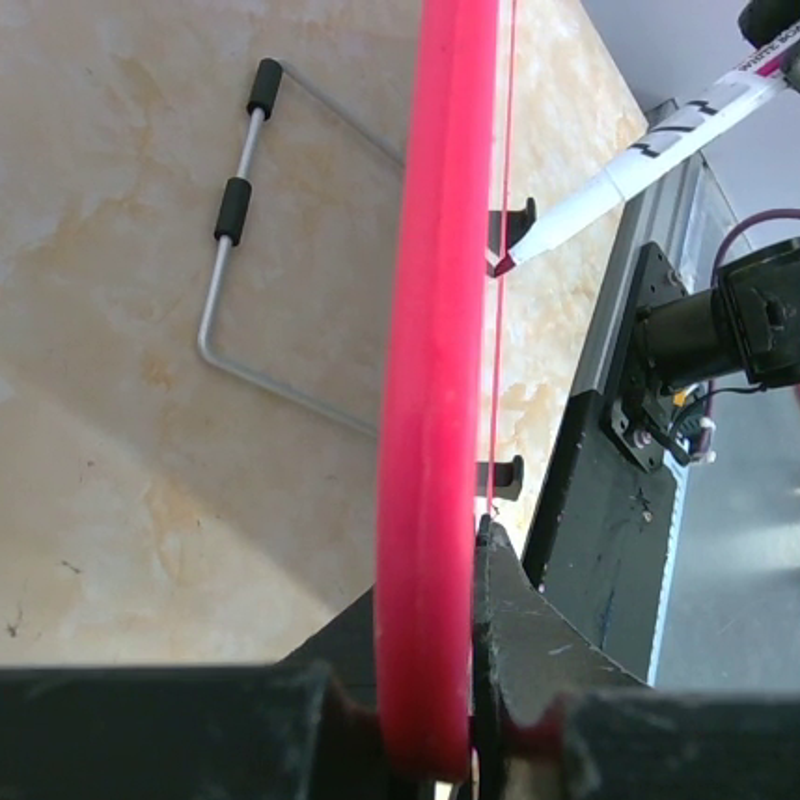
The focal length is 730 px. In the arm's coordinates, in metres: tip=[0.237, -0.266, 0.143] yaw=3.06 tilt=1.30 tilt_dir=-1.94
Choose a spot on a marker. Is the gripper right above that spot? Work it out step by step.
Marker: at (754, 84)
Spot straight below the gripper: (160, 594)
Gap right in the picture: about 0.029 m
Gap up in the picture: about 0.096 m
Picture right, in the arm's axes = (cos(yaw), sin(yaw)) = (cos(3.06), sin(3.06)) = (-0.997, 0.082)
Picture up, in the arm's axes = (-sin(yaw), cos(yaw)) = (-0.082, -0.997)
Move = gap right * picture right + gap up * picture up = 0.029 * (-0.997, 0.082) + 0.096 * (-0.082, -0.997) = (-0.037, -0.093) m
Target = tip + move = (0.237, -0.266) + (-0.037, -0.093) = (0.200, -0.359) m
Length of the move = sqrt((-0.037)^2 + (-0.093)^2) = 0.100 m
Lined up (within 0.02 m)? 0.100 >= 0.02, so no
